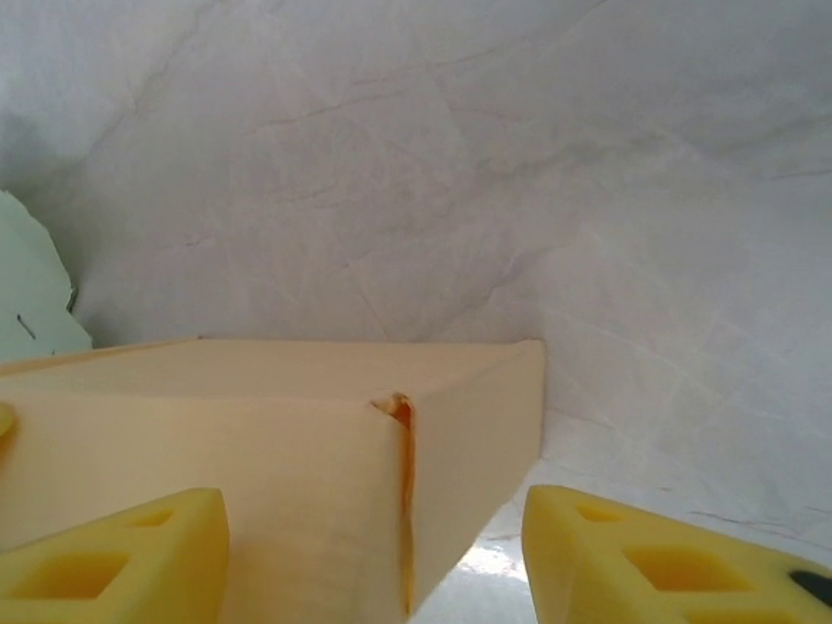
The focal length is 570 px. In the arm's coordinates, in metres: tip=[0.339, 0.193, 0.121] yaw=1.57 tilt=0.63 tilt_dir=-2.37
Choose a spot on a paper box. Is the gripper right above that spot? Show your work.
Paper box: at (362, 460)
Spot straight below the gripper: (373, 516)
Offset right in the image ≈ -0.002 m
Offset up in the image ≈ 0.009 m
Image right, in the arm's axes = (cos(yaw), sin(yaw)) = (cos(1.57), sin(1.57)) = (0.001, 1.000)
Image up, in the arm's axes = (-sin(yaw), cos(yaw)) = (-1.000, 0.001)
Move = offset right × image right + offset up × image up = -0.002 × (0.001, 1.000) + 0.009 × (-1.000, 0.001) = (-0.009, -0.002) m
New position = tip + move = (0.339, 0.193) + (-0.009, -0.002) = (0.330, 0.191) m
Length of the move = √((-0.009)² + (-0.002)²) = 0.009 m
Lined up (within 0.02 m)? 0.009 < 0.02, so yes
